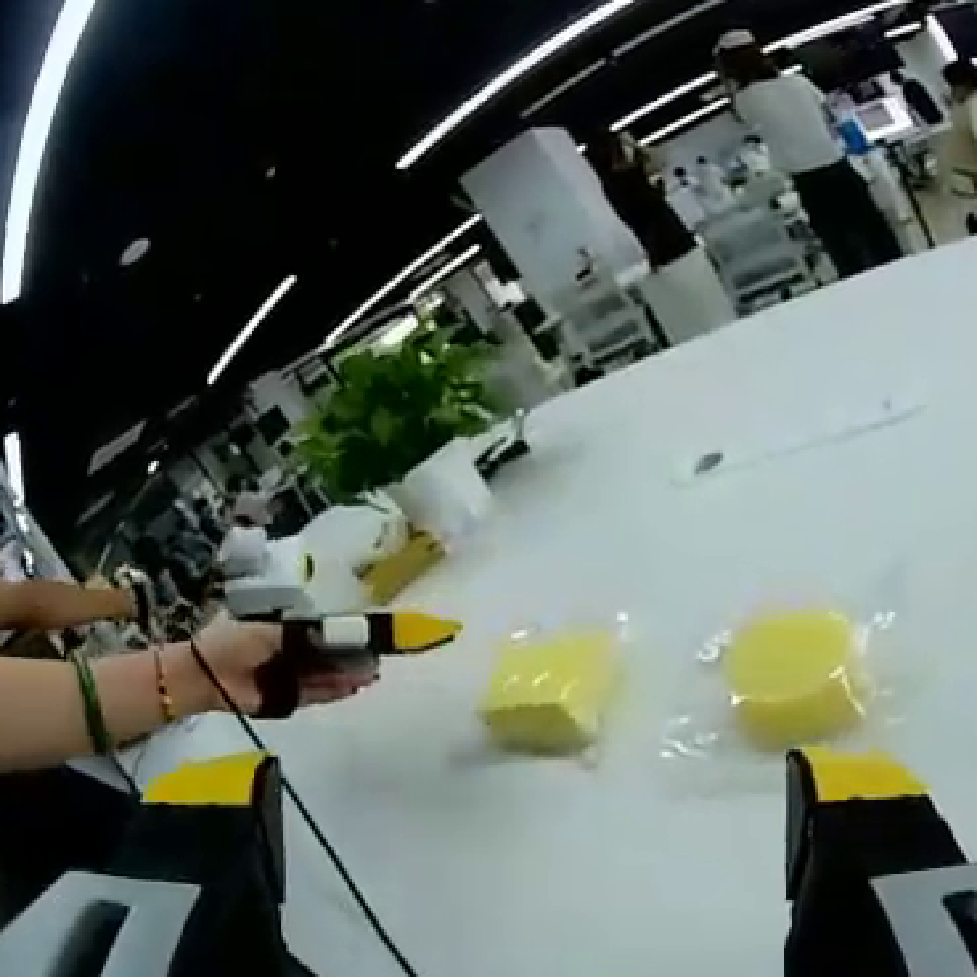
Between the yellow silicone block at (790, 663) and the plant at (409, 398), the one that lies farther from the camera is the plant.
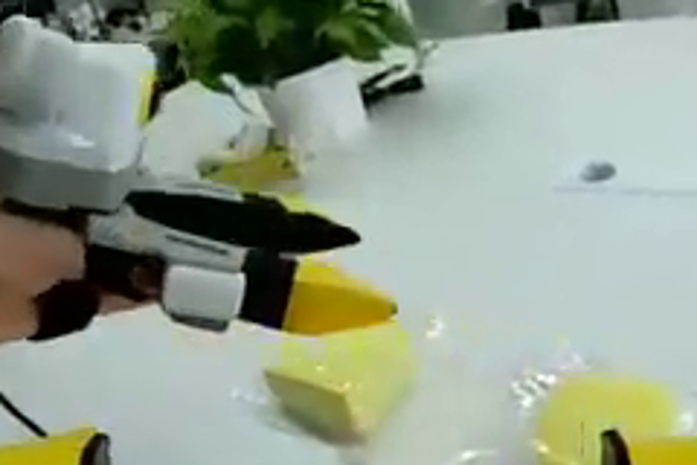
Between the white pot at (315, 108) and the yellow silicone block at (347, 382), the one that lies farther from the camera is the white pot.
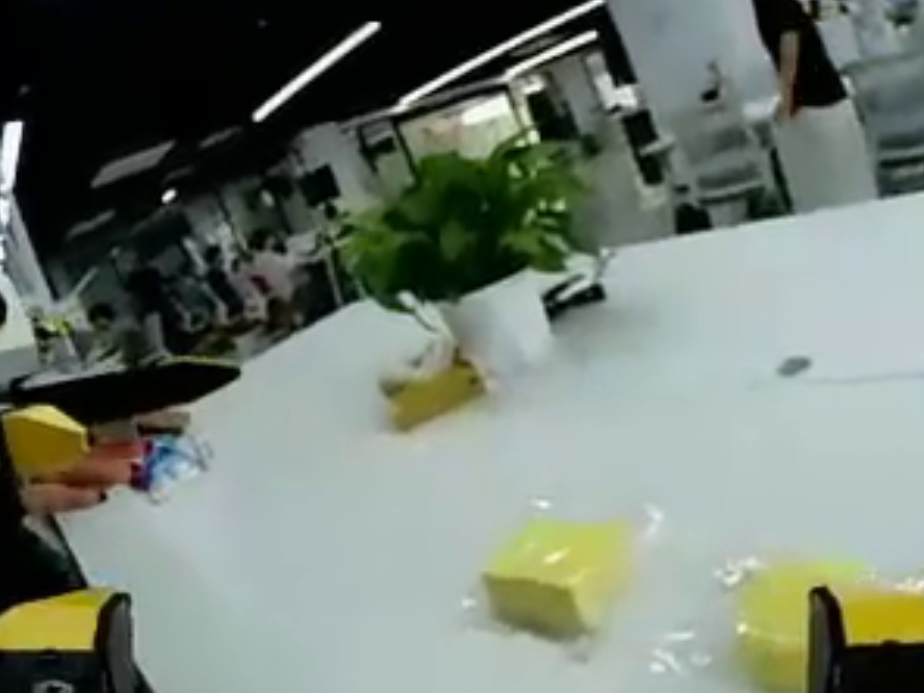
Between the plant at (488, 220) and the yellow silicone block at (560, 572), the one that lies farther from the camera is the plant.
